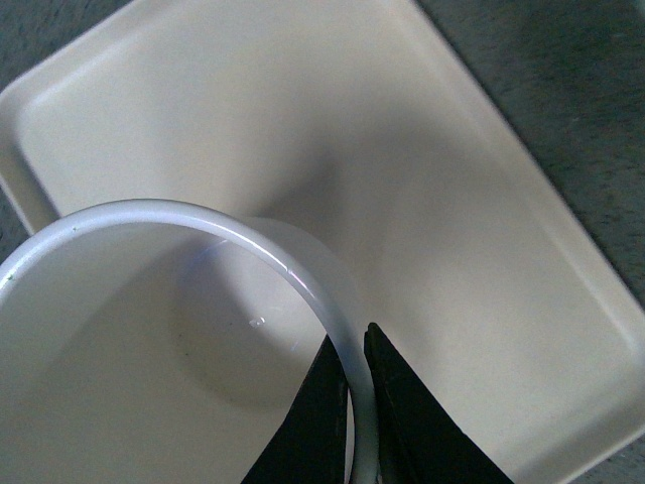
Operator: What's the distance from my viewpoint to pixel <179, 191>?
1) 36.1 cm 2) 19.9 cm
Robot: 2)
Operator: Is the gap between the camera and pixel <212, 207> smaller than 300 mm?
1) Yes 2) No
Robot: 1)
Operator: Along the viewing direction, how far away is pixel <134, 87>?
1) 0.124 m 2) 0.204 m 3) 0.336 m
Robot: 2)
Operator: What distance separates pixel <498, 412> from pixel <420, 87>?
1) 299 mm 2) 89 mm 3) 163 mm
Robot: 3)
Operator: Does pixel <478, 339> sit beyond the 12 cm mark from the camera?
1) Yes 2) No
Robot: 1)
